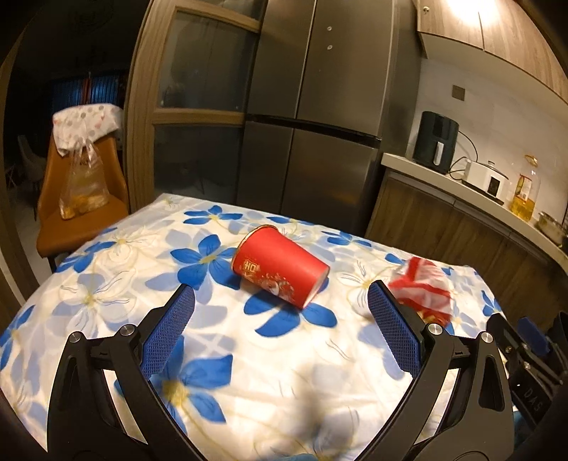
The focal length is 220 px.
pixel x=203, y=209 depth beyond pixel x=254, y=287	159 mm
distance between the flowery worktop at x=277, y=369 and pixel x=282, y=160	903 mm
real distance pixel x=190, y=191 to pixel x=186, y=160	180 mm
